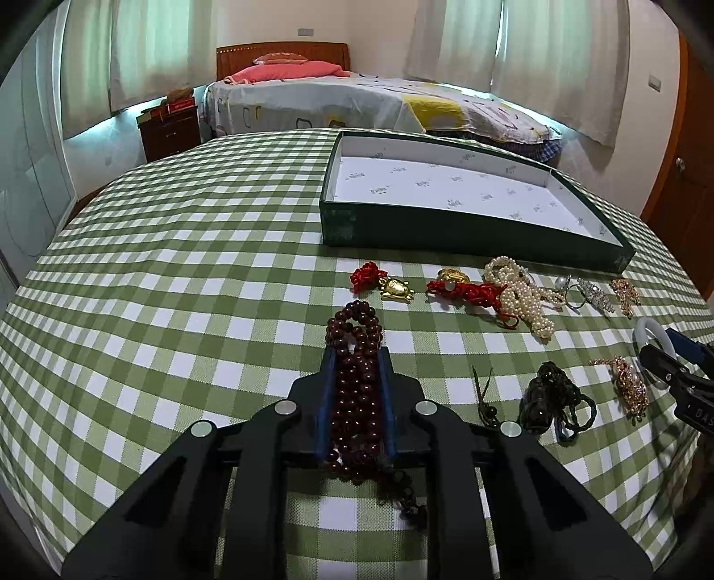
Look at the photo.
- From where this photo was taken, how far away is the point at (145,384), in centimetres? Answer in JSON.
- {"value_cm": 10.8}
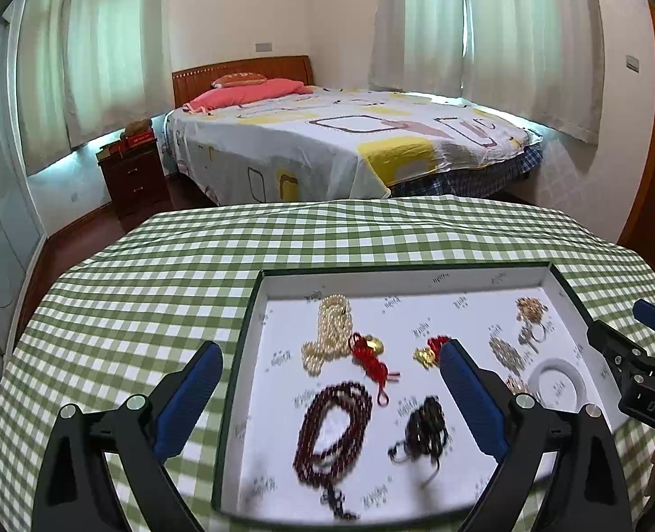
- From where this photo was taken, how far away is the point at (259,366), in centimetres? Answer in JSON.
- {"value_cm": 21.6}
